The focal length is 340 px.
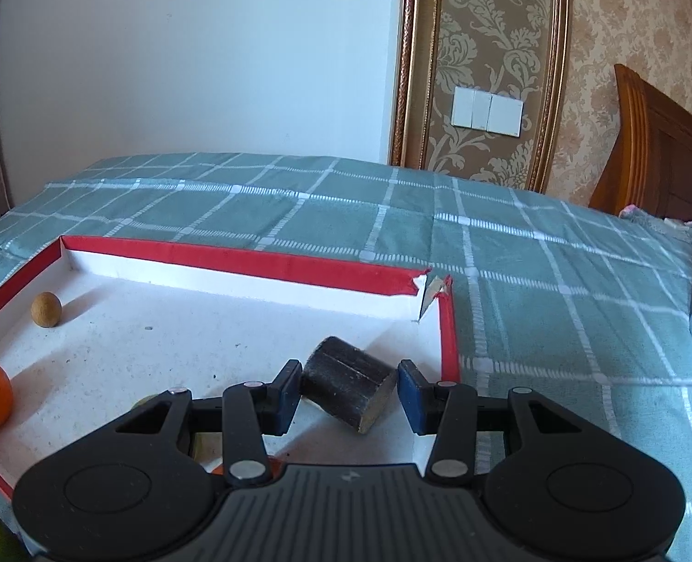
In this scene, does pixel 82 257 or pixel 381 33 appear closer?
pixel 82 257

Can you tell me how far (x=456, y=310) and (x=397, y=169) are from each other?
0.32 metres

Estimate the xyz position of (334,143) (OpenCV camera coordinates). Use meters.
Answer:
(-0.028, -0.328, 0.775)

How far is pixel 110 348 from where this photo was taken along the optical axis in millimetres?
178

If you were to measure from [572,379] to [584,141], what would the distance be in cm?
89.5

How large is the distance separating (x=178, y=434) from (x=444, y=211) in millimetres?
362

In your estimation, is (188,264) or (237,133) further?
(237,133)

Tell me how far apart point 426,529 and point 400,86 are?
28.75 inches

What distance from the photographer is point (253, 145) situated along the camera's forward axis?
0.77 metres

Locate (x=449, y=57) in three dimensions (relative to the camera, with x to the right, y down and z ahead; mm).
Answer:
(215, -471, 591)

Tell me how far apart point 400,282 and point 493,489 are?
0.17m

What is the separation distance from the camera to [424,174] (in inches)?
19.22

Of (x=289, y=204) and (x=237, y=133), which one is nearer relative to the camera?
(x=289, y=204)

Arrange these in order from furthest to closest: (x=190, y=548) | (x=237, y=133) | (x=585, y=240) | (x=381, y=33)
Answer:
(x=237, y=133), (x=381, y=33), (x=585, y=240), (x=190, y=548)

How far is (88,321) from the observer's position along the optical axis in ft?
0.64

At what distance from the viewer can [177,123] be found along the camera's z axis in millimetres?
714

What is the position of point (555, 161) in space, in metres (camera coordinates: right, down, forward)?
(0.571, -0.329, 0.777)

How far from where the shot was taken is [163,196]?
0.39 metres

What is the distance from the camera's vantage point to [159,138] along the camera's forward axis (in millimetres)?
727

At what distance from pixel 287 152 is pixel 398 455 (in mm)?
765

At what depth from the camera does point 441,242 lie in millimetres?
315

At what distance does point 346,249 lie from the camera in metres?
0.30

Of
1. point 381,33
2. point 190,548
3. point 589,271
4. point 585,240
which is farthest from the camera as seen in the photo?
point 381,33
